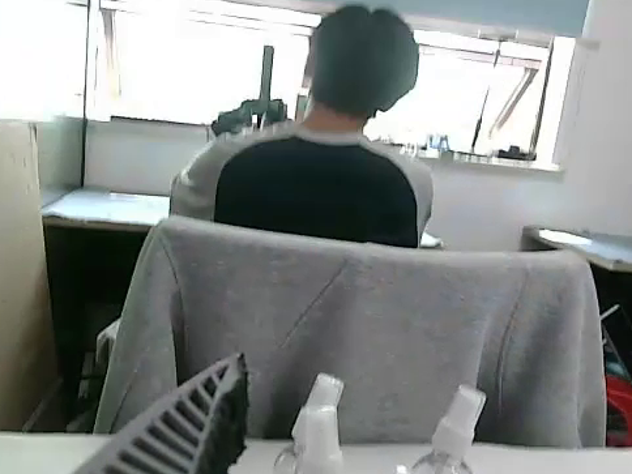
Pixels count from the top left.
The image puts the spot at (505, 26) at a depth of 7.3 ft.
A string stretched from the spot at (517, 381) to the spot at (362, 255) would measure 0.7 ft.
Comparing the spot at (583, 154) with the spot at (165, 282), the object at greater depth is the spot at (583, 154).
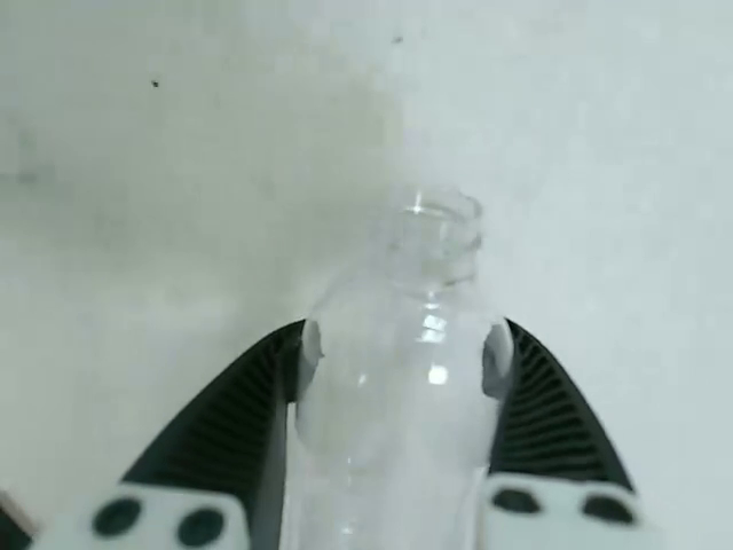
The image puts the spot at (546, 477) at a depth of 0.3 ft.
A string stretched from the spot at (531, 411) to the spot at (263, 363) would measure 0.2 ft.
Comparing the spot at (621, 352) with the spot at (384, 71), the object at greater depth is the spot at (621, 352).
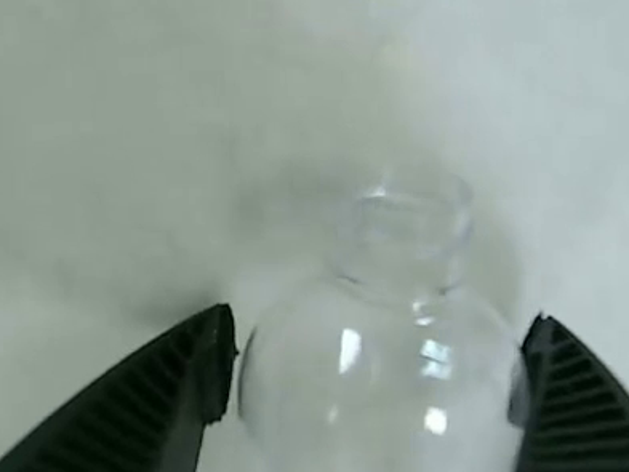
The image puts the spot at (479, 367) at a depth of 0.4 ft.
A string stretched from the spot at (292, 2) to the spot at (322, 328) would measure 0.2 ft.
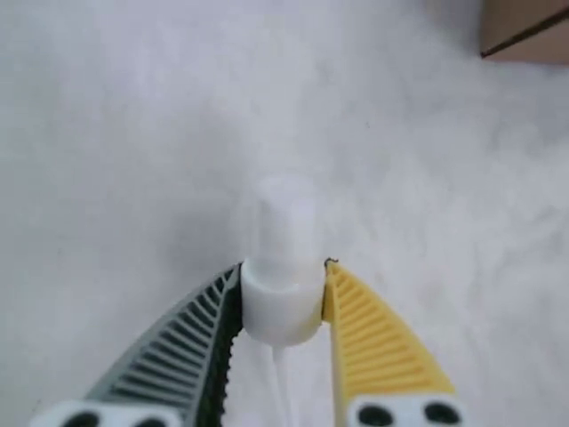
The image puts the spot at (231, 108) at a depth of 0.4 ft.
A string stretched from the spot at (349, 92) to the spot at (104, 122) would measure 0.3 ft.
